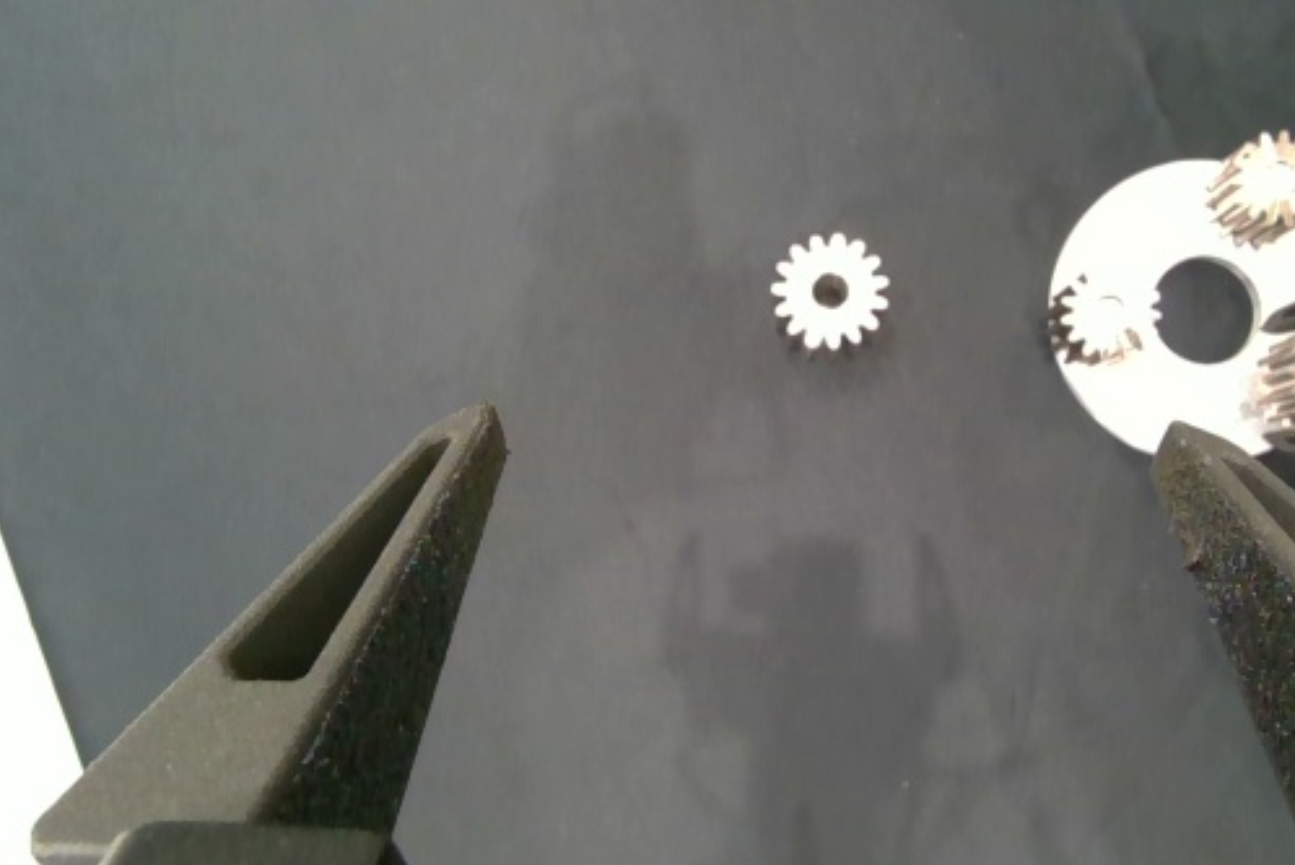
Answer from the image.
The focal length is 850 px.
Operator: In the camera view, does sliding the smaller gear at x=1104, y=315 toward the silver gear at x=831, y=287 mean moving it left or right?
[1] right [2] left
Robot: [2] left
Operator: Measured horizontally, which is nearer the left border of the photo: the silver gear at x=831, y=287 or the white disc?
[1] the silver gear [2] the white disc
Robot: [1] the silver gear
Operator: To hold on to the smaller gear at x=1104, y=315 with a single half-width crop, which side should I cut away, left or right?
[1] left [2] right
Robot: [1] left
